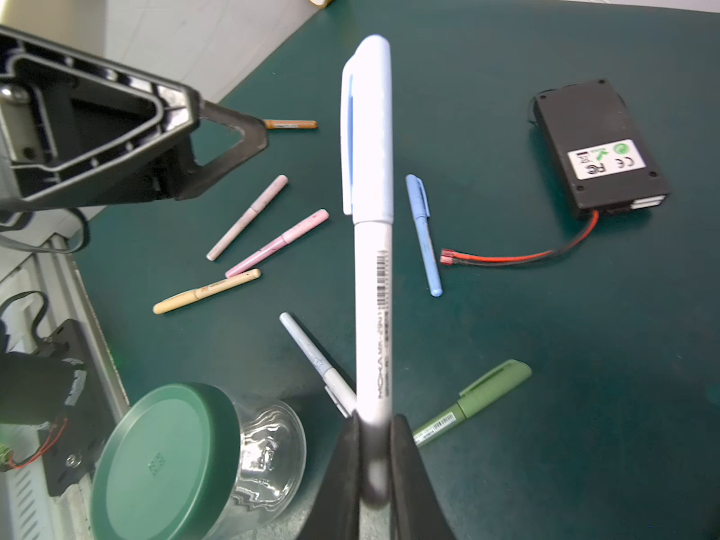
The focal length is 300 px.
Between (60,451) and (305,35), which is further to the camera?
(305,35)

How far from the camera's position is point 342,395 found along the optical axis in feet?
0.84

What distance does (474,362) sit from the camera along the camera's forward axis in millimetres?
244

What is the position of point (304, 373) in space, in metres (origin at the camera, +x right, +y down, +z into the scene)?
(-0.051, 0.090, 0.290)

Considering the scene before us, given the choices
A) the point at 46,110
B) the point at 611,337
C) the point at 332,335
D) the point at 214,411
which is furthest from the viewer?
the point at 332,335

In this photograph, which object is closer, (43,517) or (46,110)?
(46,110)

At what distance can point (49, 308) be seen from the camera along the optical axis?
46.2cm

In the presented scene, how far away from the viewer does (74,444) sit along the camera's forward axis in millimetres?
327

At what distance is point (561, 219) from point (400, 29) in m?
0.42

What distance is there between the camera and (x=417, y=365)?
0.848ft

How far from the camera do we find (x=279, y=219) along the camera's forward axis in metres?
0.39

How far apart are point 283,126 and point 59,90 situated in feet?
1.17

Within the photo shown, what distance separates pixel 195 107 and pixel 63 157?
61 millimetres

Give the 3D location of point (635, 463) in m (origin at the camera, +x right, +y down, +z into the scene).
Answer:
(0.176, 0.116, 0.188)

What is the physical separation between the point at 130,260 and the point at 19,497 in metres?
0.26

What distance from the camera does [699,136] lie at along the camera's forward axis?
259 millimetres

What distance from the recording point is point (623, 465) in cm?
18.9

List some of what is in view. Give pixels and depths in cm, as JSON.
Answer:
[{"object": "pen", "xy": [372, 299], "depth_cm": 9.1}]
